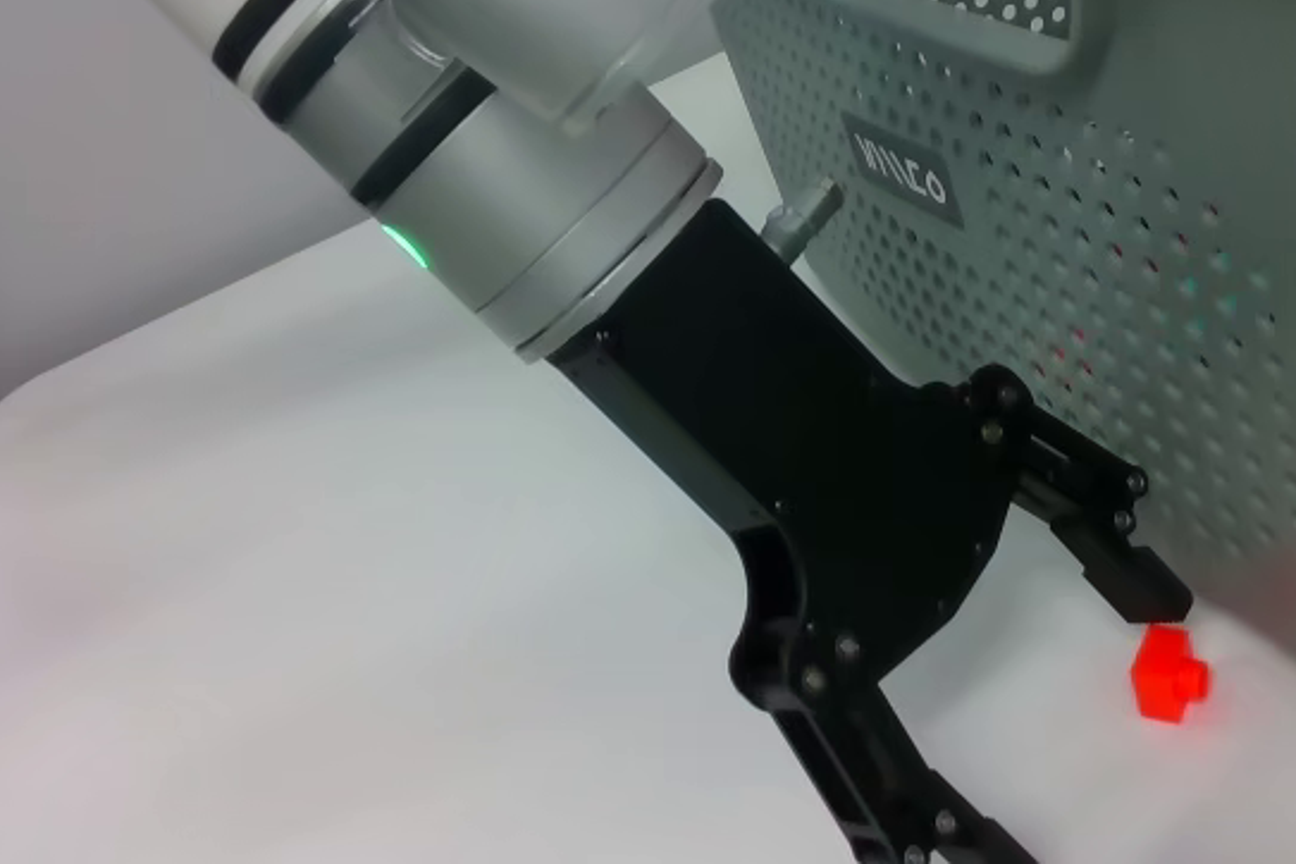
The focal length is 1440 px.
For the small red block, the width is 1.7 cm.
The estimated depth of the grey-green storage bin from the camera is 28.4 cm.
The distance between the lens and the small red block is 32.8 cm.
